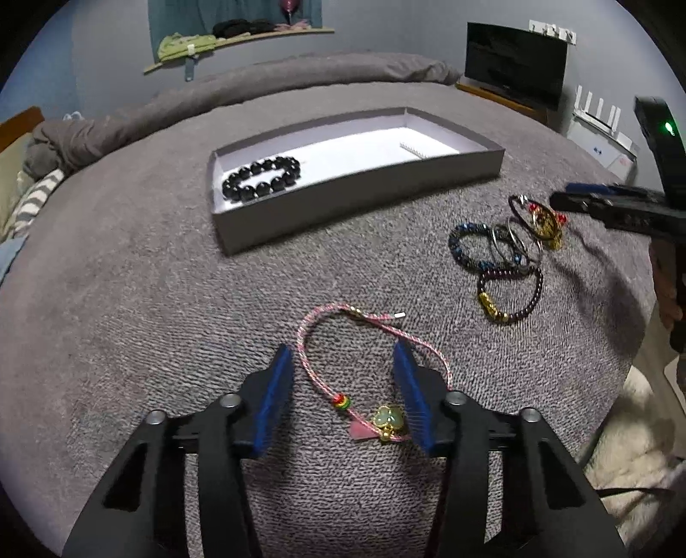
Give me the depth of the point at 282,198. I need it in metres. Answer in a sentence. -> The camera is separated from the point at 282,198 by 0.164 m.
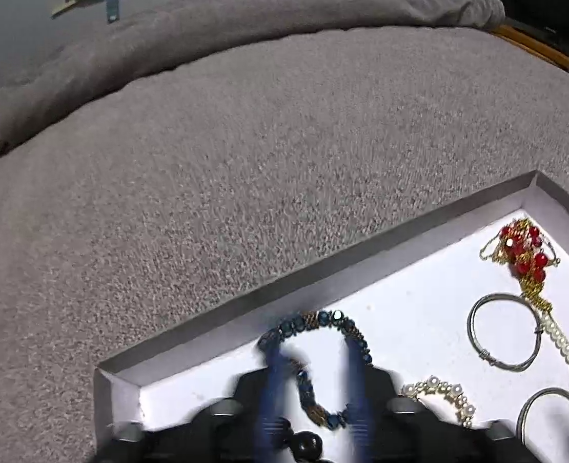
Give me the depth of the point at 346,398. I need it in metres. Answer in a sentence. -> The camera is separated from the point at 346,398 by 0.125 m.
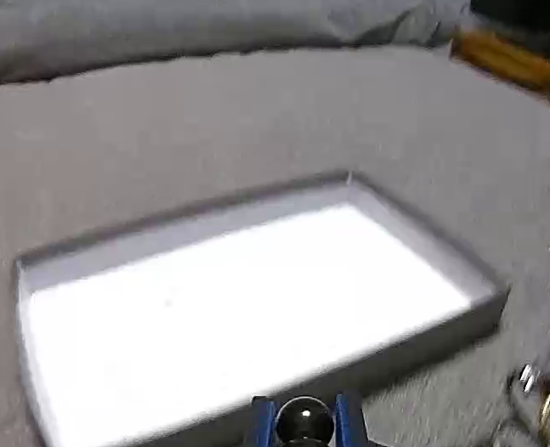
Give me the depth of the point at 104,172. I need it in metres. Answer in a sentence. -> The camera is separated from the point at 104,172 by 0.513 m.
